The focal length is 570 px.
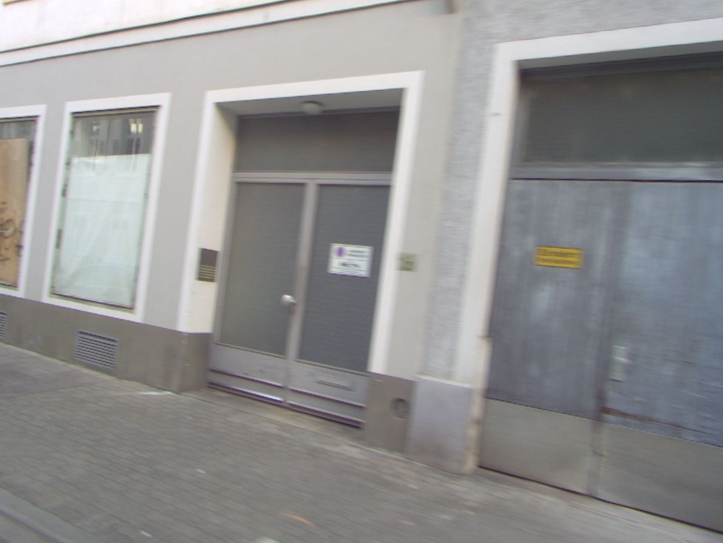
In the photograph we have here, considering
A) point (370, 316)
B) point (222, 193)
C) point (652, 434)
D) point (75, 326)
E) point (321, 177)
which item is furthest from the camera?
point (75, 326)

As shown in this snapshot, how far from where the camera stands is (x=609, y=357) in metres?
4.59

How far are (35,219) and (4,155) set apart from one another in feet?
4.04

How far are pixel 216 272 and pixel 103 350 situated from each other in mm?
1784

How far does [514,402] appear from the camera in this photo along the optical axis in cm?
485

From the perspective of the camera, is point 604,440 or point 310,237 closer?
point 604,440

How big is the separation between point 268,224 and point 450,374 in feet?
8.98

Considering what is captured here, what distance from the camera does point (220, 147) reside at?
21.3ft

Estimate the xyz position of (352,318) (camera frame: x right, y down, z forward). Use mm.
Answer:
(-104, 465, 5800)

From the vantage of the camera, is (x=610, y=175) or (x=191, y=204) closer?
(x=610, y=175)

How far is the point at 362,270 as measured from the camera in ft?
19.2

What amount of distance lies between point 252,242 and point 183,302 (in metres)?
1.07

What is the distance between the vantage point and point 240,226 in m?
6.87

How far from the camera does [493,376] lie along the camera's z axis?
4947 millimetres

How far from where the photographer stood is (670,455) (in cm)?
435

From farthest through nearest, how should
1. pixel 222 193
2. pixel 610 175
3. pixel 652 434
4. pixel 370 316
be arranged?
pixel 222 193 → pixel 370 316 → pixel 610 175 → pixel 652 434

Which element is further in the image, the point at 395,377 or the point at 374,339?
the point at 374,339

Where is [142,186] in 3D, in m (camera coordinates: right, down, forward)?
(-2.68, -1.00, 6.80)

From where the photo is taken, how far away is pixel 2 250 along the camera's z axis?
8076 millimetres

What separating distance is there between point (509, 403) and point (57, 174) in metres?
6.47

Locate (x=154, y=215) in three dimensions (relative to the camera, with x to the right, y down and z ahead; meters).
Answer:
(-2.49, -0.65, 6.66)

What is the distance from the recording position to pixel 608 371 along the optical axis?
15.0 feet

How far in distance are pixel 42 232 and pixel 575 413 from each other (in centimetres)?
699
